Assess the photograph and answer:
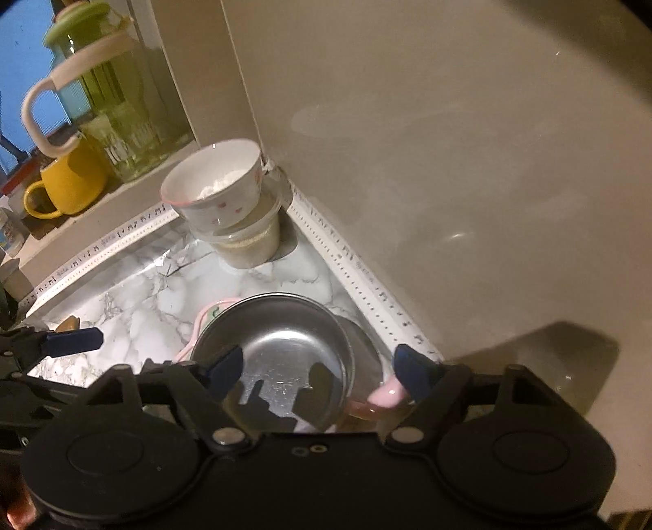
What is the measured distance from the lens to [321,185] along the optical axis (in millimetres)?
255

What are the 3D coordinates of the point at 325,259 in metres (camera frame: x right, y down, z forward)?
(0.005, -0.018, 0.286)

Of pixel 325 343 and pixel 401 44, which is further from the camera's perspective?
pixel 325 343

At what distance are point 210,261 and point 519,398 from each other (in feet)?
1.232

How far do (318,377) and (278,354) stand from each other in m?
0.040

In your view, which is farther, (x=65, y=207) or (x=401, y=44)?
(x=65, y=207)

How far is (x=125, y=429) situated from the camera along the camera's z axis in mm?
50

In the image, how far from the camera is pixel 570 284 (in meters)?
0.077

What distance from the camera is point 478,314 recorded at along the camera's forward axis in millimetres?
139

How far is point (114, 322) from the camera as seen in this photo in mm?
341

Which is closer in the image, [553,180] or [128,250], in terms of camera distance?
[553,180]

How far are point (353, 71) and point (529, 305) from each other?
13.6 cm

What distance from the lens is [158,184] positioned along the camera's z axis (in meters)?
0.339

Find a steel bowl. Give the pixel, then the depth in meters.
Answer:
[281,351], 0.252 meters

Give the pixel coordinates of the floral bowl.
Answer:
(216,192)

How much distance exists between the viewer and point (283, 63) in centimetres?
18.9

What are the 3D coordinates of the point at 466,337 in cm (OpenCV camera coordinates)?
(8.4, 3.4, 15.9)

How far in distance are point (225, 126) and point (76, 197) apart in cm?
21.6

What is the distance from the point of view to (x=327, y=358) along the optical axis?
236 millimetres
